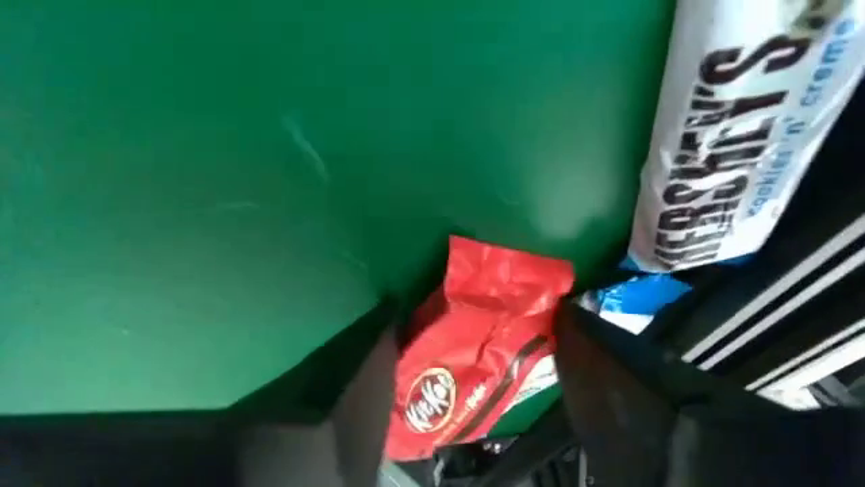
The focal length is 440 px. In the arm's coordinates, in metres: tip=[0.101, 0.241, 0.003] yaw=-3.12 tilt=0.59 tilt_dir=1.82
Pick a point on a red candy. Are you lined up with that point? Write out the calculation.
Red candy: at (481, 344)
Spot straight below the gripper: (484, 320)
Gap right in the picture ≈ -0.001 m
Gap up in the picture ≈ -0.004 m
Picture right, in the arm's axes = (cos(yaw), sin(yaw)) = (cos(-3.12), sin(-3.12)) = (-1.000, -0.022)
Picture up, in the arm's axes = (-sin(yaw), cos(yaw)) = (0.022, -1.000)
Move = gap right · picture right + gap up · picture up = -0.001 · (-1.000, -0.022) + (-0.004) · (0.022, -1.000) = (0.001, 0.004) m
New position = tip + move = (0.101, 0.241) + (0.001, 0.004) = (0.102, 0.245) m
Length of the move = √(0.001² + 0.004²) = 0.004 m
Lined up (within 0.02 m)? 0.004 < 0.02, so yes
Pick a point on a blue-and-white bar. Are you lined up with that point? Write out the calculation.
Blue-and-white bar: at (737, 142)
Spot straight below the gripper: (484, 320)
Gap right in the picture ≈ 0.042 m
Gap up in the picture ≈ 0.048 m
Picture right, in the arm's axes = (cos(yaw), sin(yaw)) = (cos(-3.12), sin(-3.12)) = (-1.000, -0.022)
Picture up, in the arm's axes = (-sin(yaw), cos(yaw)) = (0.022, -1.000)
Move = gap right · picture right + gap up · picture up = 0.042 · (-1.000, -0.022) + 0.048 · (0.022, -1.000) = (-0.041, -0.049) m
New position = tip + move = (0.101, 0.241) + (-0.041, -0.049) = (0.060, 0.192) m
Length of the move = √((-0.041)² + (-0.049)²) = 0.064 m
Lined up (within 0.02 m)? 0.064 ≥ 0.02, so no
